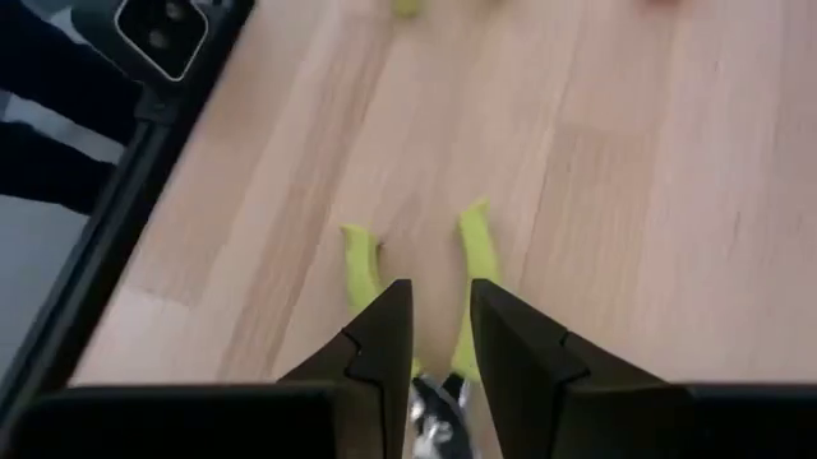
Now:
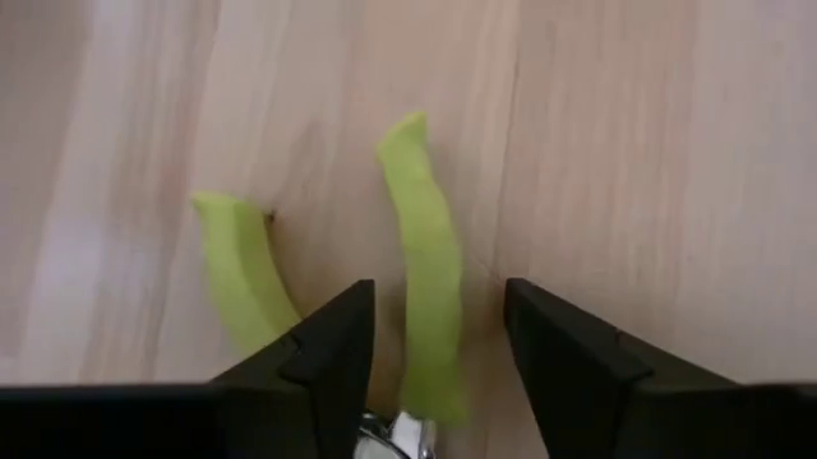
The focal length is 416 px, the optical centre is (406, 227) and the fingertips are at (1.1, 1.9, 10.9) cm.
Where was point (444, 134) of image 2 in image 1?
[497, 213]
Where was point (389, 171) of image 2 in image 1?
[464, 230]
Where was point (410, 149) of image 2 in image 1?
[477, 219]
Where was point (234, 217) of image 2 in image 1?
[368, 239]
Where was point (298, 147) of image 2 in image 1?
[403, 207]
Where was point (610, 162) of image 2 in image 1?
[594, 243]
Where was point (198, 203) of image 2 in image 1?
[344, 228]
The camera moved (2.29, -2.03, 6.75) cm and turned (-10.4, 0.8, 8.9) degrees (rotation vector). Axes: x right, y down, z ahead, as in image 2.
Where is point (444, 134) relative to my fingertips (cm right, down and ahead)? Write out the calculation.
Same point in image 1: (497, 213)
Lens distortion: small
With the camera's turn undone = (497, 213) rotated by (10.4, -0.8, -8.9) degrees = (484, 123)
Parallax in x = 484 − 444 = 40 px
Pixels from centre = 484 − 406 = 78 px
Depth = (focal length × move right − pixels from centre × move ahead) / parallax = (416 × 2.29 − 78 × 6.75) / 40 = (952.64 − 526.5) / 40 = 426.14 / 40 = 10.7 cm
Right of the camera = (x − centre x) × depth / focal length = (444 − 406) × 10.7 / 416 = 1.0 cm
Down from the camera = (y − centre y) × depth / focal length = (134 − 227) × 10.7 / 416 = -2.4 cm
From the fingertips = (right, down, depth) − fingertips = (1.0, -2.4, 10.7) − (1.1, 1.9, 10.9) = (-0.1, -4.3, -0.2) cm
Between the fingers? no
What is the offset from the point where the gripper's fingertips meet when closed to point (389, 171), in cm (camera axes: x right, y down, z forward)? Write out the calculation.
Same point in image 1: (464, 230)
Lens distortion: small
With the camera's turn undone = (464, 230) rotated by (10.4, -0.8, -8.9) degrees = (453, 145)
Parallax in x = 453 − 389 = 64 px
Pixels from centre = 453 − 406 = 47 px
Depth = (focal length × move right − pixels from centre × move ahead) / parallax = (416 × 2.29 − 47 × 6.75) / 64 = (952.64 − 317.25) / 64 = 635.39 / 64 = 9.9 cm
Right of the camera = (x − centre x) × depth / focal length = (389 − 406) × 9.9 / 416 = -0.4 cm
Down from the camera = (y − centre y) × depth / focal length = (171 − 227) × 9.9 / 416 = -1.3 cm
From the fingertips = (right, down, depth) − fingertips = (-0.4, -1.3, 9.9) − (1.1, 1.9, 10.9) = (-1.5, -3.2, -1.0) cm
Between the fingers? no
